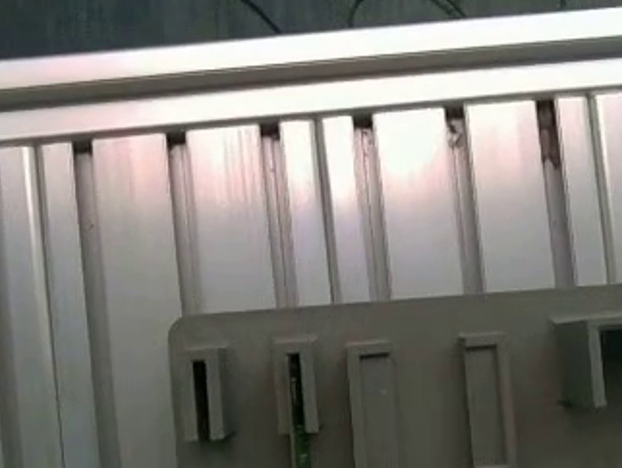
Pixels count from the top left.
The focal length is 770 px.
How much distance separates the camera from the point at (161, 416)?
A) 87 cm
B) 32 cm
C) 52 cm
D) 19 cm
B) 32 cm

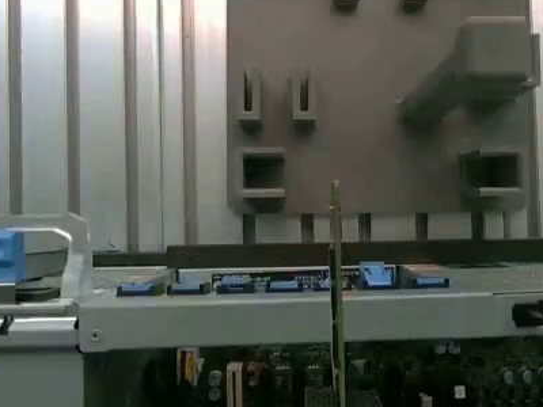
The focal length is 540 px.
How much distance separates the camera from the point at (359, 358)?
A) 103 cm
B) 177 cm
C) 60 cm
D) 35 cm
D) 35 cm

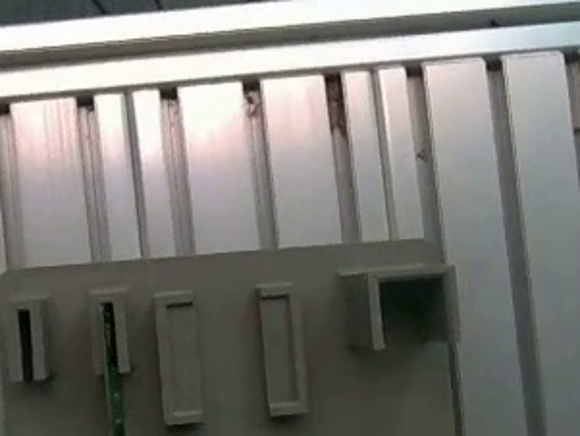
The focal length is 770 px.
How much distance separates the camera from the point at (97, 4)?
A) 41 cm
B) 204 cm
C) 120 cm
D) 70 cm
C) 120 cm

